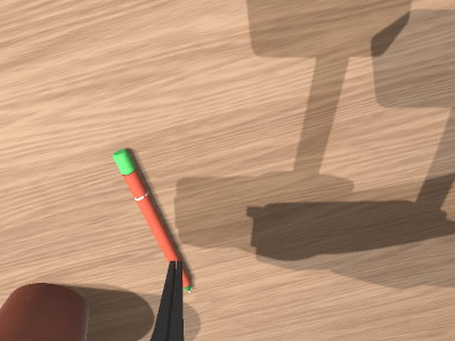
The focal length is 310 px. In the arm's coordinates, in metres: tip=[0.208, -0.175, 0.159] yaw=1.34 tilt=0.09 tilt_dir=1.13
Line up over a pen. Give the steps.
Pen: pixel (148, 209)
Where the gripper would land: (174, 191)
Gap right in the image ≈ -0.016 m
Gap up in the image ≈ -0.007 m
Image right, in the arm's axes = (cos(yaw), sin(yaw)) = (cos(1.34), sin(1.34)) = (0.229, 0.973)
Image up, in the arm's axes = (-sin(yaw), cos(yaw)) = (-0.973, 0.229)
Move = gap right × image right + gap up × image up = -0.016 × (0.229, 0.973) + (-0.007) × (-0.973, 0.229) = (0.003, -0.017) m
New position = tip + move = (0.208, -0.175) + (0.003, -0.017) = (0.211, -0.192) m
Distance to move = √(0.003² + (-0.017)²) = 0.017 m
Already lined up (within 0.02 m)? 0.017 < 0.02, so yes
